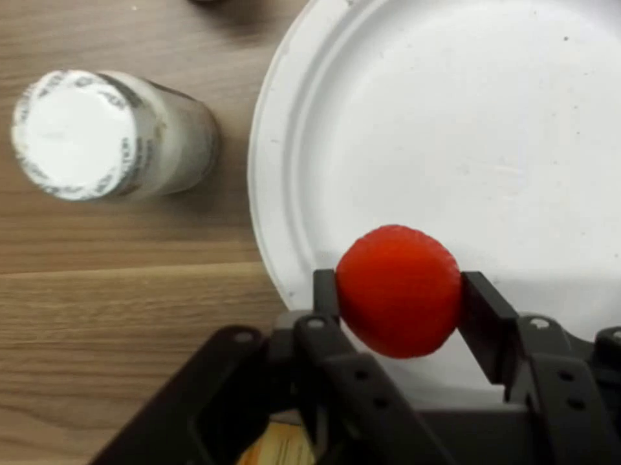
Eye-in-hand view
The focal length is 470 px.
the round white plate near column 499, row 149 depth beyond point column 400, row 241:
53 millimeters
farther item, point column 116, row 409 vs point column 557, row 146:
point column 116, row 409
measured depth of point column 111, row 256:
237 millimeters
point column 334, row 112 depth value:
216 millimeters
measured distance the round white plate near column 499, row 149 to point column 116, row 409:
231 millimeters
